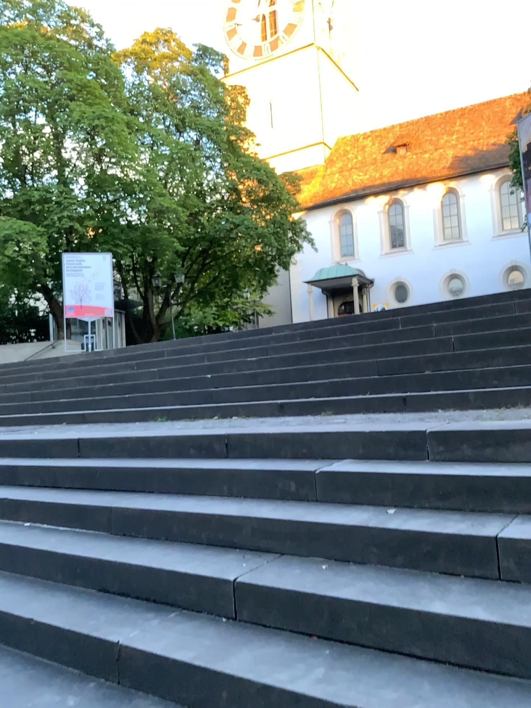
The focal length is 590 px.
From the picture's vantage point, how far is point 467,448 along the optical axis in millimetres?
2729

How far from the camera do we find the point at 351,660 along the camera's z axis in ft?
5.72

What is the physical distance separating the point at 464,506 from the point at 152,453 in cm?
215

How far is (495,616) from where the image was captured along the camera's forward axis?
164cm

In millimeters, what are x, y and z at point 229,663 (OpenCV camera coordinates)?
(-105, 957, 1783)

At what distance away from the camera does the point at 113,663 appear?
207 centimetres

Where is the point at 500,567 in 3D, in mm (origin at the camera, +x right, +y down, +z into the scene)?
(787, 735, 1970)

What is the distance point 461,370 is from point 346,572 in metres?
2.83

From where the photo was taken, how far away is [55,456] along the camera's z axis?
165 inches

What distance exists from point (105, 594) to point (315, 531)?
37.3 inches

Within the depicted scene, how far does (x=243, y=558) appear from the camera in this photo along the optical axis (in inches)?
95.4

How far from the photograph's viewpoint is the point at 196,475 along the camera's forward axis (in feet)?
10.7

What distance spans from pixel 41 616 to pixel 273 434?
1500 mm

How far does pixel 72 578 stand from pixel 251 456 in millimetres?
1103

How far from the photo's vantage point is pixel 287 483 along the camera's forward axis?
285 cm

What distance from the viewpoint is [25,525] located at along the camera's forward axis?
3.21 meters

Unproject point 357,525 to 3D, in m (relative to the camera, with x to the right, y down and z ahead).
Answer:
(0.36, 0.70, 2.30)

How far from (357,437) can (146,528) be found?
1155mm
